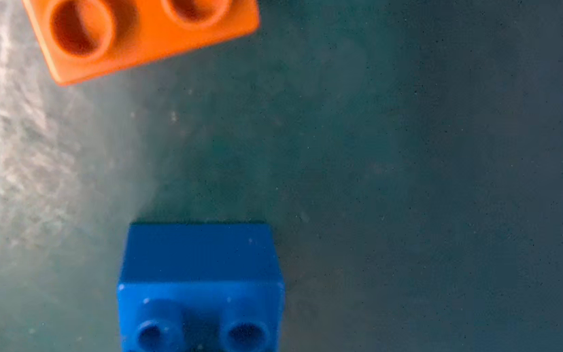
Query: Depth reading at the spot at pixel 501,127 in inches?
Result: 4.2
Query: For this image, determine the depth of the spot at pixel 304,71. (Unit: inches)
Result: 3.6
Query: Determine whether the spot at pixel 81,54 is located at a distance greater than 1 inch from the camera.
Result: Yes.
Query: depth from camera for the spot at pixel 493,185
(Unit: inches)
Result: 4.5
